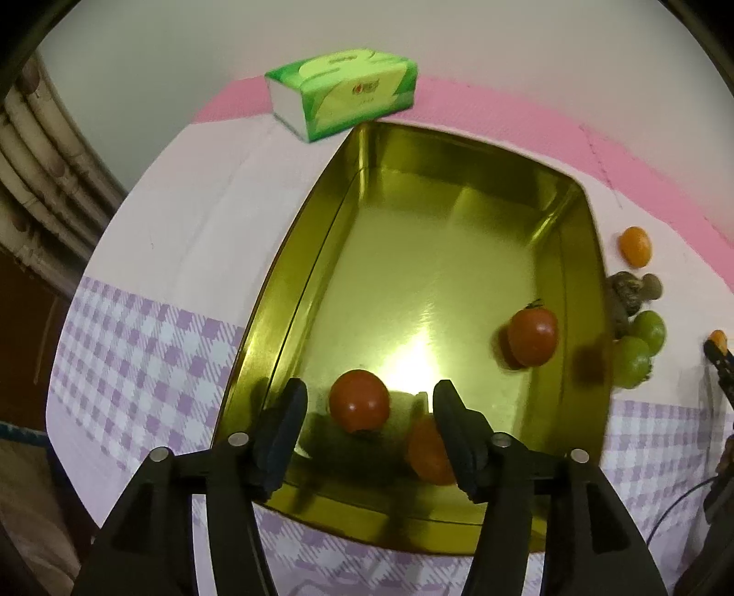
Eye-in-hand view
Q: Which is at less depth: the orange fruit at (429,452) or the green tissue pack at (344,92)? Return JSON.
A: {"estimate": "orange fruit"}
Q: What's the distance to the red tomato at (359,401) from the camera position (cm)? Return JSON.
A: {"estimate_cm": 12.2}
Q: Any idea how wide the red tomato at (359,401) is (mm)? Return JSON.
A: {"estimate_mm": 29}
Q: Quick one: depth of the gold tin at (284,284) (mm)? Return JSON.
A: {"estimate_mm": 139}
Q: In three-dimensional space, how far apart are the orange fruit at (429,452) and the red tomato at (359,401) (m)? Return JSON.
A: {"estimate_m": 0.039}
